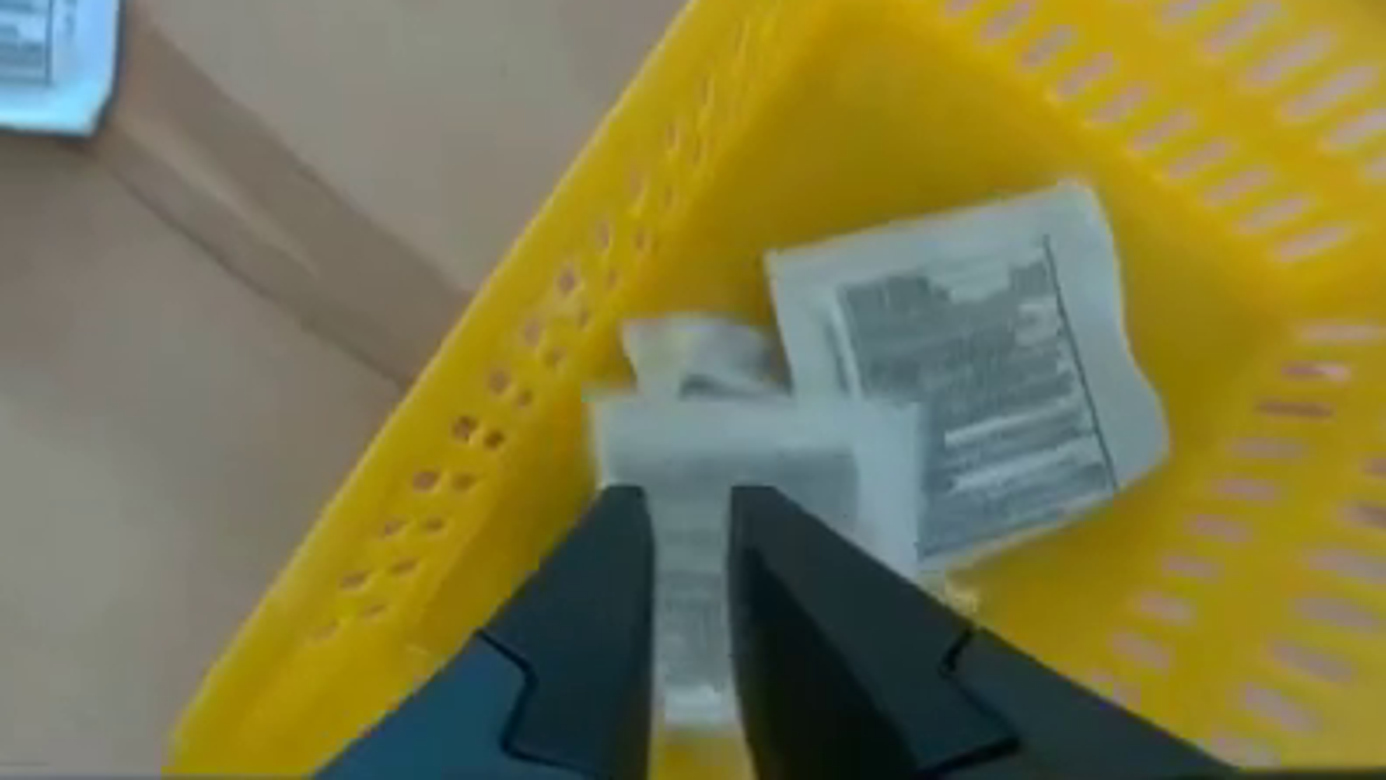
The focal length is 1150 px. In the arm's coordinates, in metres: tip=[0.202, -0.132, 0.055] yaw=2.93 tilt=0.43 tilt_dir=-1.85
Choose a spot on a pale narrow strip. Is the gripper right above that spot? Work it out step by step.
Pale narrow strip: at (698, 445)
Where the gripper would land: (658, 504)
Gap right in the image ≈ 0.004 m
Gap up in the image ≈ 0.009 m
Image right, in the arm's axes = (cos(yaw), sin(yaw)) = (cos(2.93), sin(2.93)) = (-0.978, 0.210)
Image up, in the arm's axes = (-sin(yaw), cos(yaw)) = (-0.210, -0.978)
Move = gap right * image right + gap up * image up = 0.004 * (-0.978, 0.210) + 0.009 * (-0.210, -0.978) = (-0.006, -0.008) m
New position = tip + move = (0.202, -0.132) + (-0.006, -0.008) = (0.196, -0.140) m
Distance to move = sqrt((-0.006)^2 + (-0.008)^2) = 0.010 m
Lined up (within 0.02 m)? 0.010 < 0.02, so yes
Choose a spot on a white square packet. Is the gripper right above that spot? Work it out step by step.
White square packet: at (978, 362)
Where the gripper would land: (658, 504)
Gap right in the image ≈ 0.045 m
Gap up in the image ≈ 0.022 m
Image right, in the arm's axes = (cos(yaw), sin(yaw)) = (cos(2.93), sin(2.93)) = (-0.978, 0.210)
Image up, in the arm's axes = (-sin(yaw), cos(yaw)) = (-0.210, -0.978)
Move = gap right * image right + gap up * image up = 0.045 * (-0.978, 0.210) + 0.022 * (-0.210, -0.978) = (-0.049, -0.012) m
New position = tip + move = (0.202, -0.132) + (-0.049, -0.012) = (0.153, -0.144) m
Distance to move = sqrt((-0.049)^2 + (-0.012)^2) = 0.050 m
Lined up (within 0.02 m)? 0.050 >= 0.02, so no
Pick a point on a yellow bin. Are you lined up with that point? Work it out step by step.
Yellow bin: at (1310, 152)
Where the gripper would land: (658, 504)
Gap right in the image ≈ 0.087 m
Gap up in the image ≈ 0.050 m
Image right, in the arm's axes = (cos(yaw), sin(yaw)) = (cos(2.93), sin(2.93)) = (-0.978, 0.210)
Image up, in the arm's axes = (-sin(yaw), cos(yaw)) = (-0.210, -0.978)
Move = gap right * image right + gap up * image up = 0.087 * (-0.978, 0.210) + 0.050 * (-0.210, -0.978) = (-0.096, -0.031) m
New position = tip + move = (0.202, -0.132) + (-0.096, -0.031) = (0.106, -0.163) m
Distance to move = sqrt((-0.096)^2 + (-0.031)^2) = 0.101 m
Lined up (within 0.02 m)? 0.101 >= 0.02, so no
